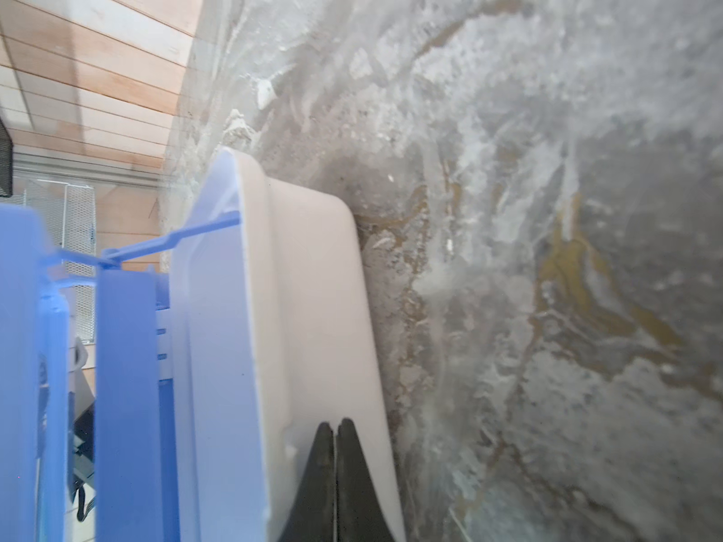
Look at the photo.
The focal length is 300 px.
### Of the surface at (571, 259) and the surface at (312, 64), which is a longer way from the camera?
surface at (312, 64)

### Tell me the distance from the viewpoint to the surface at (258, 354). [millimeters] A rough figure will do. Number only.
84

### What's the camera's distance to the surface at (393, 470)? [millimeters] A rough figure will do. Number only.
119

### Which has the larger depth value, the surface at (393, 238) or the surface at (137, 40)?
surface at (137, 40)

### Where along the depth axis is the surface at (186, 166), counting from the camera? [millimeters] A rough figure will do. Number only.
433

